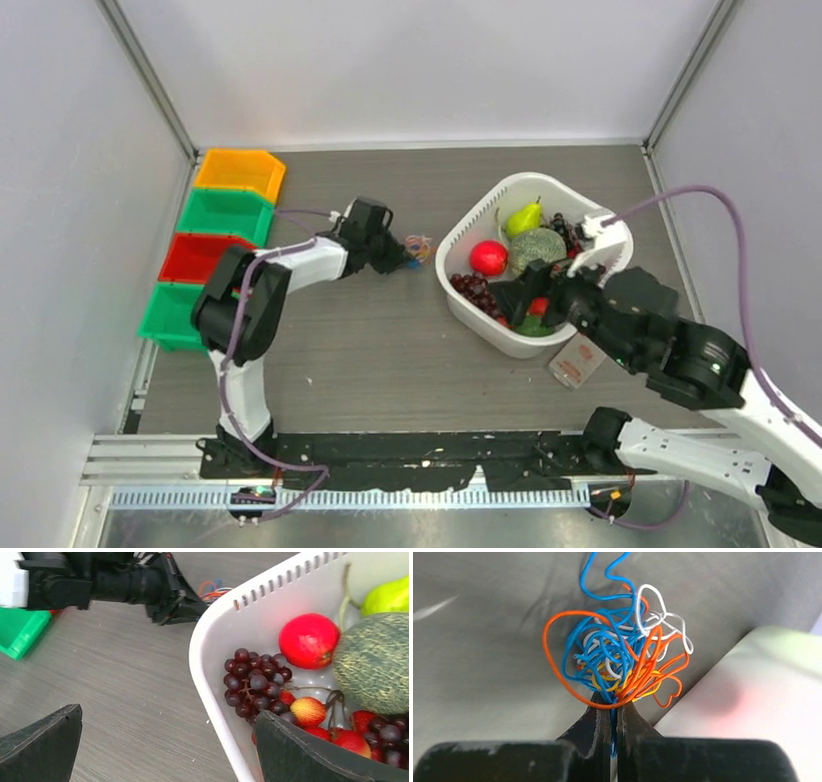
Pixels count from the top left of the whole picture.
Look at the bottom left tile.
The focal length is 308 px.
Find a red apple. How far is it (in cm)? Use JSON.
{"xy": [310, 640], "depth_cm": 39.3}
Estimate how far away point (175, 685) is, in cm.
51.5
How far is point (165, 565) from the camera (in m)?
0.441
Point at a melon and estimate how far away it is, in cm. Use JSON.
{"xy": [377, 662], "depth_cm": 31.9}
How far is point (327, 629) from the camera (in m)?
0.391
